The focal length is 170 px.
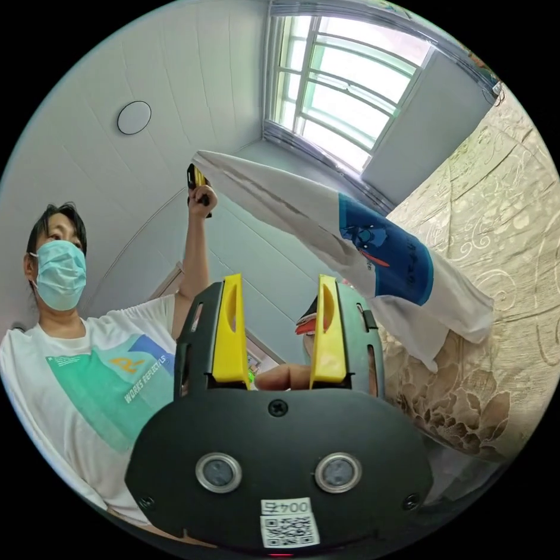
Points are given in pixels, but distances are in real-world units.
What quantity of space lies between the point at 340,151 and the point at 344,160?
161 millimetres

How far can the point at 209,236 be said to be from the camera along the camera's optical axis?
2234 mm

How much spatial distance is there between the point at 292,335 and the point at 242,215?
1808mm

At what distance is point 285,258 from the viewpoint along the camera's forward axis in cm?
217.9

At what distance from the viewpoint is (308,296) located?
2063 mm

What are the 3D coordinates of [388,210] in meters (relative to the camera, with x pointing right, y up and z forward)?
(1.644, 1.067, 2.079)

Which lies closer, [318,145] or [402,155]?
[402,155]

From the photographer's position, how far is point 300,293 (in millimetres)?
2081

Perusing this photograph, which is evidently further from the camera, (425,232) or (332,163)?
(332,163)

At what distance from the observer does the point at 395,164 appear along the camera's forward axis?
1.521 metres

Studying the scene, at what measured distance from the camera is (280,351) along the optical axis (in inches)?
75.30

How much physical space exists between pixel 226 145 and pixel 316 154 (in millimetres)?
1616

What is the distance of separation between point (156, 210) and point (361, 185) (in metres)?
3.434

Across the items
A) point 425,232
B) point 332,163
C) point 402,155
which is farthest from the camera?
point 332,163

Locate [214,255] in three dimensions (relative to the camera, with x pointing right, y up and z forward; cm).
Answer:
(-90.5, 34.5, 219.5)

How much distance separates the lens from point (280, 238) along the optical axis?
2.233m

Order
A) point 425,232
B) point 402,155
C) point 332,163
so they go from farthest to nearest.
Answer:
point 332,163 → point 402,155 → point 425,232

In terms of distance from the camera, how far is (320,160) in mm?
2326

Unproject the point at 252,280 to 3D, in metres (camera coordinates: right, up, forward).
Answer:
(-0.356, -0.002, 2.118)

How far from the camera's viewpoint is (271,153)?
102.74 inches

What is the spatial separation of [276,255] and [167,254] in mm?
1694

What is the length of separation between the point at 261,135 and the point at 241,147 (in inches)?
21.13
